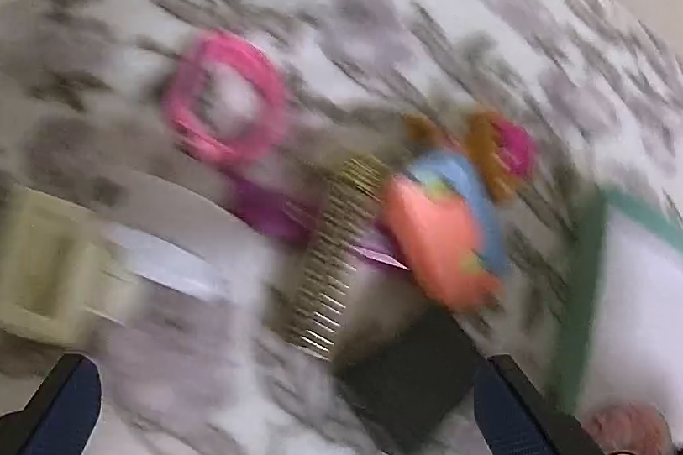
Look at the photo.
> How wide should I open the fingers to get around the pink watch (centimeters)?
5.4 cm
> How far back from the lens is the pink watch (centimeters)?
23.2 cm
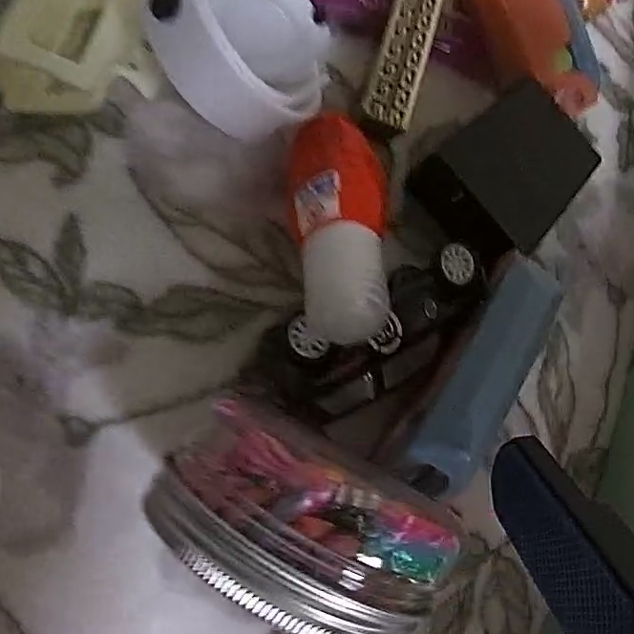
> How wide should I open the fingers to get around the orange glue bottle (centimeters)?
2.3 cm
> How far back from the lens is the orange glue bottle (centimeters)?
14.6 cm
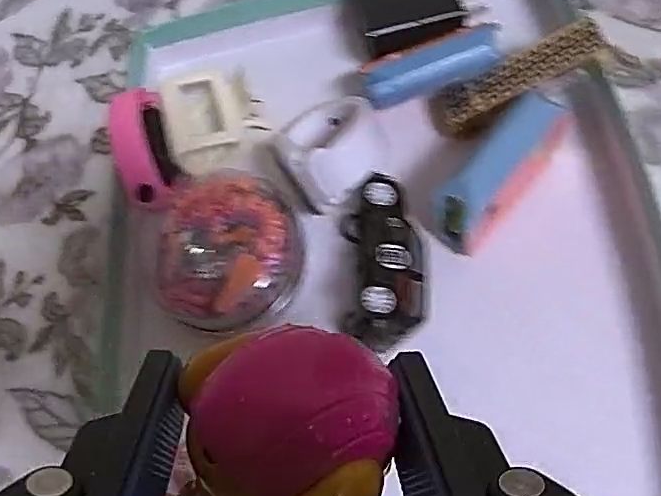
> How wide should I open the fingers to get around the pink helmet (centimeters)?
3.3 cm
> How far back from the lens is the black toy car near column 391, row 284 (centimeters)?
22.2 cm
